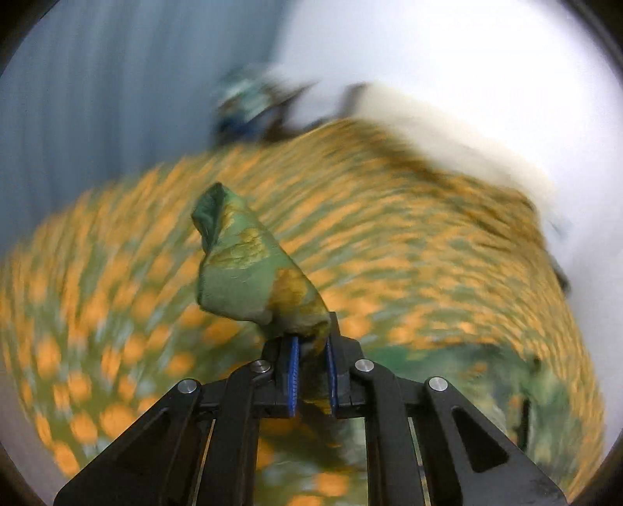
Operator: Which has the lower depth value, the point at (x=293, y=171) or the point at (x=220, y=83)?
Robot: the point at (x=293, y=171)
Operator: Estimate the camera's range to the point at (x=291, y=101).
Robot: 166.9 centimetres
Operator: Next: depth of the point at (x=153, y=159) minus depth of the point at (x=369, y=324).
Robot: 70.8 centimetres
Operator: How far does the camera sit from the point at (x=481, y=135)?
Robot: 112.7 centimetres
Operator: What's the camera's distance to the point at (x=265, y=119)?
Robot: 163.3 centimetres
